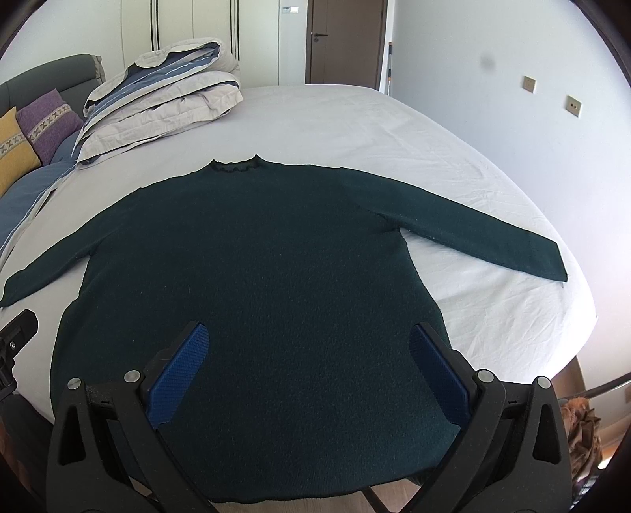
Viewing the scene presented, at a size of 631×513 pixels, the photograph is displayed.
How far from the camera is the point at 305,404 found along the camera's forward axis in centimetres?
20.2

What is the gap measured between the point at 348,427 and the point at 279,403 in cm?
7.0

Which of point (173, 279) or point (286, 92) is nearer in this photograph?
point (173, 279)

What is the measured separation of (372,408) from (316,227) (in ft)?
0.887

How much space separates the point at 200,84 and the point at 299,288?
0.915 metres

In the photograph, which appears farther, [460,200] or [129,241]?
[460,200]

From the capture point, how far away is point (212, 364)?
0.221 meters

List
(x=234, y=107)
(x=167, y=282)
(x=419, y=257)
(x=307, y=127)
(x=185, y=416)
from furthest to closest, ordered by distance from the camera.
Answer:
1. (x=234, y=107)
2. (x=307, y=127)
3. (x=419, y=257)
4. (x=167, y=282)
5. (x=185, y=416)

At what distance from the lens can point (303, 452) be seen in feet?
0.552

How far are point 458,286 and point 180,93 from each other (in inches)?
42.22

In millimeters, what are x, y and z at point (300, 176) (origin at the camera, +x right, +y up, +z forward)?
(-25, 164, 494)

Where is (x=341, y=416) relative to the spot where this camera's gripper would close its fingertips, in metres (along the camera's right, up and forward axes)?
(0.026, -0.118, 0.065)

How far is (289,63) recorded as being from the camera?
2672mm

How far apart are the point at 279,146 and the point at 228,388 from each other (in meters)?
0.604

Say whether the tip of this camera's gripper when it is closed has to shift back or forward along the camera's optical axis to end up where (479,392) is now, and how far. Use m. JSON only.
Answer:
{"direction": "back", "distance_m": 0.069}

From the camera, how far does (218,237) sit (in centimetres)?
35.7

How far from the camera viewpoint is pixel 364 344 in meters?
0.249

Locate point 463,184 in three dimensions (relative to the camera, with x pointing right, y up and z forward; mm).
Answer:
(404, 187, 541)

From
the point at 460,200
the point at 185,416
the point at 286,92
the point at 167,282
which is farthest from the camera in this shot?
the point at 286,92

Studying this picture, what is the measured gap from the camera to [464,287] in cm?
31.3

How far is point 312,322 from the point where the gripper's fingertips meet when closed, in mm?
142

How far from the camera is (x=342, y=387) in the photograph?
21.5 centimetres

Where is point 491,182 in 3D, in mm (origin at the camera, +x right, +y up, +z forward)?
(542, 216, 566)

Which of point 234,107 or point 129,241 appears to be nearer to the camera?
point 129,241

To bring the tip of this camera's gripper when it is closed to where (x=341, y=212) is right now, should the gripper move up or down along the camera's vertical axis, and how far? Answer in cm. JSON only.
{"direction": "up", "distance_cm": 10.7}

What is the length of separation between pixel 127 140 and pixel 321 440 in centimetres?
107.2

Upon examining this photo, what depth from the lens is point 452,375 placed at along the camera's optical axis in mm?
74
